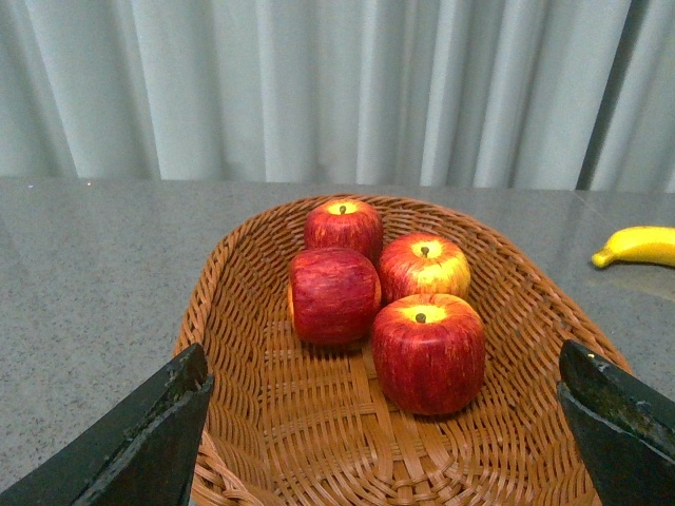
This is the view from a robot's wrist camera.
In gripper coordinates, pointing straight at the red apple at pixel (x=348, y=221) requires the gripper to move down.
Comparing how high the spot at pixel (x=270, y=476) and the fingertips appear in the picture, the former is lower.
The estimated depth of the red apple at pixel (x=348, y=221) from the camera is 13.4 inches.
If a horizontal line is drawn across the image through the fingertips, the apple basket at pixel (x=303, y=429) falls below it.
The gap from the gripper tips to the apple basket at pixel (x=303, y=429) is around 6.5 inches.
